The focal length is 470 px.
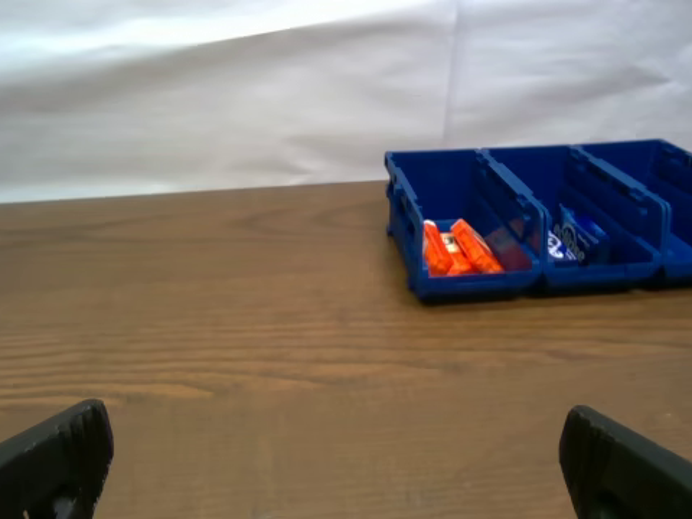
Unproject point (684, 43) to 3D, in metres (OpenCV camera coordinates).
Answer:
(0.407, -0.260, 0.578)

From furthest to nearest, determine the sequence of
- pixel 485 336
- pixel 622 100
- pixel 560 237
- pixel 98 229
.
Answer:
pixel 622 100 > pixel 98 229 > pixel 560 237 > pixel 485 336

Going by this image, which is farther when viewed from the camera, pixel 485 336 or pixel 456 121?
pixel 456 121

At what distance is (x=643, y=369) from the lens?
1.102 ft

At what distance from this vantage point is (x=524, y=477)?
0.265 metres

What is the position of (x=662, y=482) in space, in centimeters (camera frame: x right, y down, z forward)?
(4.5, 3.2, 6.8)

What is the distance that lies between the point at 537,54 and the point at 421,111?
0.148m

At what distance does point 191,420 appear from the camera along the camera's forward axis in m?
0.297

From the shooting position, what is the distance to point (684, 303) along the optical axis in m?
0.399

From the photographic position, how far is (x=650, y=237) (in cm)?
38.7

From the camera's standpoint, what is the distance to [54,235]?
1.641 ft

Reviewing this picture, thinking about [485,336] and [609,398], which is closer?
[609,398]

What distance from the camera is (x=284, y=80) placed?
21.26 inches

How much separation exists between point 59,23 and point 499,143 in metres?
0.532

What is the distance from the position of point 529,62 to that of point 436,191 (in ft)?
0.702

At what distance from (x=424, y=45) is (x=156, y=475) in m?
0.502

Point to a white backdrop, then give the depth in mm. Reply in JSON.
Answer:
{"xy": [309, 72], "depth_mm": 538}

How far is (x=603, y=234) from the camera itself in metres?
0.413

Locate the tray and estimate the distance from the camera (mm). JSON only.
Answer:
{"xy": [567, 216], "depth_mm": 451}
